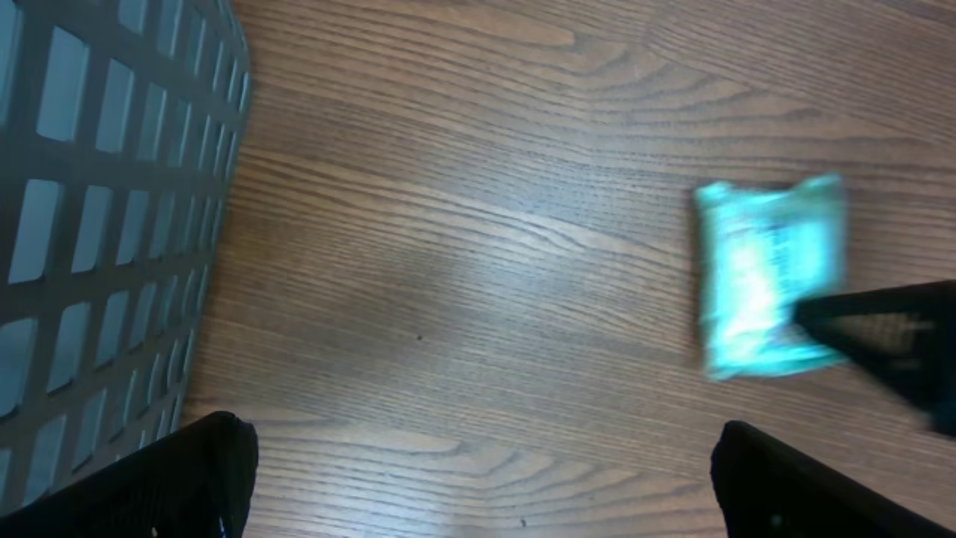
find the forward offset of the teal packet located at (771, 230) from the fingertips along the gripper's axis
(Unit: millimeters)
Answer: 239 mm.
Left or right of the gripper: the teal packet?
Answer: Right.
